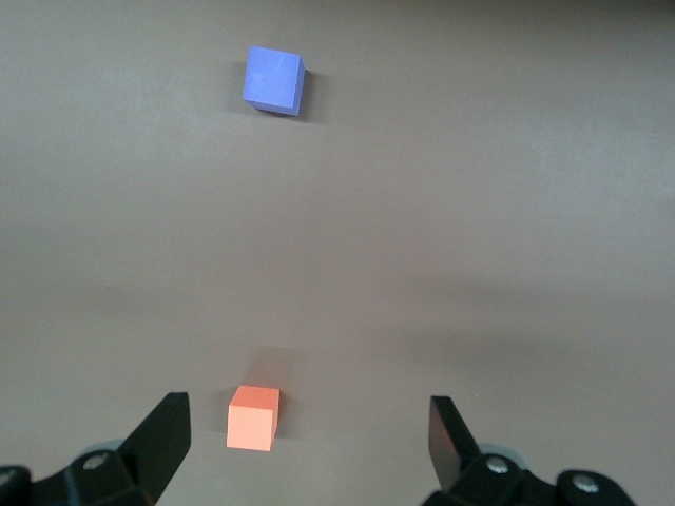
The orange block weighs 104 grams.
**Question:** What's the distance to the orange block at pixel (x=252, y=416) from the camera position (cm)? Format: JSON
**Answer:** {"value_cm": 55.1}

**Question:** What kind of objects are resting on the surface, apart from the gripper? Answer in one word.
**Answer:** Blocks

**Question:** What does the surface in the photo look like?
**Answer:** It is a plain, smooth grey surface with soft shadows.

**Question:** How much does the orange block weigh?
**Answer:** 104 grams

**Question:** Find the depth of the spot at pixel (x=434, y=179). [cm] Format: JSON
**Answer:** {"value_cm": 55.0}

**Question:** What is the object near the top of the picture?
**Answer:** A blue cube

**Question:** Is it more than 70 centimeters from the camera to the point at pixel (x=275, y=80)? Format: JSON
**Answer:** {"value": false}

